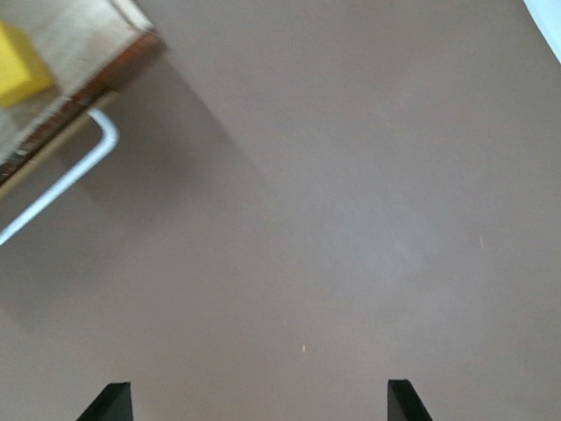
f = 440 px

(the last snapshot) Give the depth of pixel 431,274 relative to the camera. 57.3 cm.
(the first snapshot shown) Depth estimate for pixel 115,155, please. 51.7 cm.
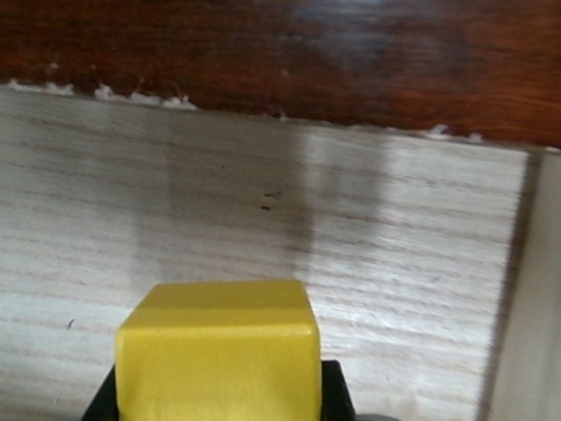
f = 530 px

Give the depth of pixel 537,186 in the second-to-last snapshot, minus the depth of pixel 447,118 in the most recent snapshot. 45.1 cm.
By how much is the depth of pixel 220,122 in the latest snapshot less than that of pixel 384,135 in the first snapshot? 33.9 cm.
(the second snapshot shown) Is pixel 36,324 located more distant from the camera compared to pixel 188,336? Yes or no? Yes.
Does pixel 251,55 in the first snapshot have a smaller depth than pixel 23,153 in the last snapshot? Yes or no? No.
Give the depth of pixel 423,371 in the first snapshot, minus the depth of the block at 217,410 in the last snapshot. 46.5 cm.
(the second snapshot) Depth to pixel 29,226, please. 20.2 cm.
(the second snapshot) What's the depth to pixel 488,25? 11.1 cm.
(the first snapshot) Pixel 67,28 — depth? 38.7 cm.
